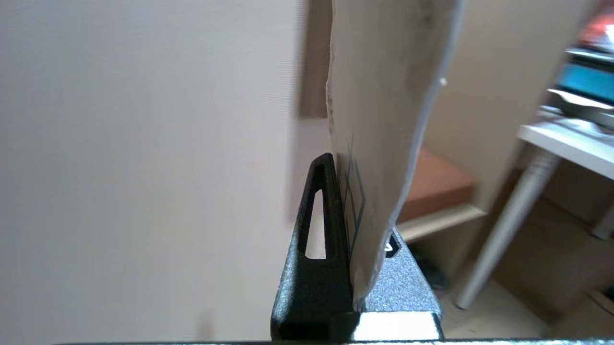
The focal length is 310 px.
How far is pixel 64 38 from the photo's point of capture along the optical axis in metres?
0.230

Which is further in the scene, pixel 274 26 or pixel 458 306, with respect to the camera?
pixel 458 306

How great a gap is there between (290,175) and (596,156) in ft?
2.418

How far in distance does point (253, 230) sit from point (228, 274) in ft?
0.263

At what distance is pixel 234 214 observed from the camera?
393 mm

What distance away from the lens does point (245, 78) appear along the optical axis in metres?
0.311

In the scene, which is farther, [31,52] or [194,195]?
[194,195]

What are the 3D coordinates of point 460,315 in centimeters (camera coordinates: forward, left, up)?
(114.0, -56.0, -50.6)

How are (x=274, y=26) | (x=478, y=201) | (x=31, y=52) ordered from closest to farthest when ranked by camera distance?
(x=31, y=52) → (x=274, y=26) → (x=478, y=201)

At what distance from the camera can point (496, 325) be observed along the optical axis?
1.124 m

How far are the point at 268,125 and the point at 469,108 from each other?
84.1 centimetres

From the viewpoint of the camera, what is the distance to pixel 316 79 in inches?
12.91

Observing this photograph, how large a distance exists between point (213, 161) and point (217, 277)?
0.607 ft

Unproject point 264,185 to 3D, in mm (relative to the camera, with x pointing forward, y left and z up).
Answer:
(391, 54, -10)

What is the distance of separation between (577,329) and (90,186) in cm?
134.9

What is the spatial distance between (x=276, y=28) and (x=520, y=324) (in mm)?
1360

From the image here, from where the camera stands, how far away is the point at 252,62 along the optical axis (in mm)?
305

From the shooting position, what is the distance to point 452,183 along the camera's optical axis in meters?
0.929

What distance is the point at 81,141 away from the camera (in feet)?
0.883

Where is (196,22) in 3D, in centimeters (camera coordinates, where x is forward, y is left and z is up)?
(26.6, 9.5, 13.4)

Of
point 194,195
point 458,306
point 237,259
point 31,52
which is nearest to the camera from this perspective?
point 31,52

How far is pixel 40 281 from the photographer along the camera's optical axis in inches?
12.38
